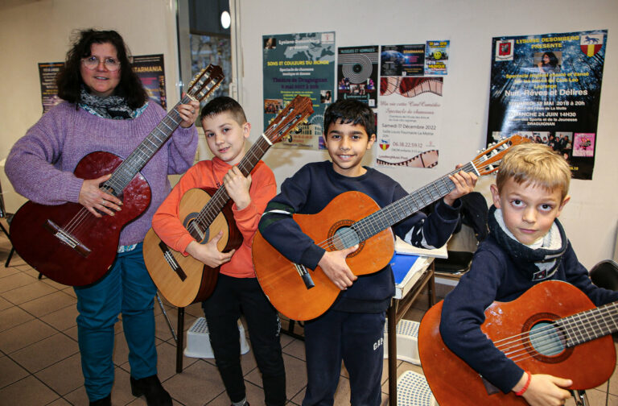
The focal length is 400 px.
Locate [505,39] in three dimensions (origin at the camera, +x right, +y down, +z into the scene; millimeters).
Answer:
(1324, -1097, 2701)

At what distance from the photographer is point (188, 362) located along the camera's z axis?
8.39 feet

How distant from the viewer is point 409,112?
3.08 m

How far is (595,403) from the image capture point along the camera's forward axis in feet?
7.01

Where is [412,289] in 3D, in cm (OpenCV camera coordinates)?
(57, 48, 221)

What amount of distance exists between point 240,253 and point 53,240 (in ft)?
2.76

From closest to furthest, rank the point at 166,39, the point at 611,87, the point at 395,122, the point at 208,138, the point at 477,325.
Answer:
1. the point at 477,325
2. the point at 208,138
3. the point at 611,87
4. the point at 395,122
5. the point at 166,39

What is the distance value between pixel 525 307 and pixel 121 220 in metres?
1.67

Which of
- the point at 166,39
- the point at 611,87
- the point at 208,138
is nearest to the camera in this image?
the point at 208,138

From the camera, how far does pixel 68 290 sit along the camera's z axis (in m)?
3.59

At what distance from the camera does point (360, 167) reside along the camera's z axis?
1709mm

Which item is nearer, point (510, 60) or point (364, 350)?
point (364, 350)

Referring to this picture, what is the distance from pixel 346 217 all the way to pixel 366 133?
1.17ft

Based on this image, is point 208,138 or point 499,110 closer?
point 208,138

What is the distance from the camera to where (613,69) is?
8.13ft

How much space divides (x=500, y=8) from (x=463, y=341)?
244cm

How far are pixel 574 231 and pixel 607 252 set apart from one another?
24 centimetres

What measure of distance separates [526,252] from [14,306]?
379 cm

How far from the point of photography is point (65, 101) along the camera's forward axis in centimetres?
189

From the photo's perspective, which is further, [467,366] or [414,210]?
[414,210]

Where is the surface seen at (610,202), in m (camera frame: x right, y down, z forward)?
(1.97, 0.00, 2.62)

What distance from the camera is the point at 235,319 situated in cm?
191

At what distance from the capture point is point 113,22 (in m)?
4.32
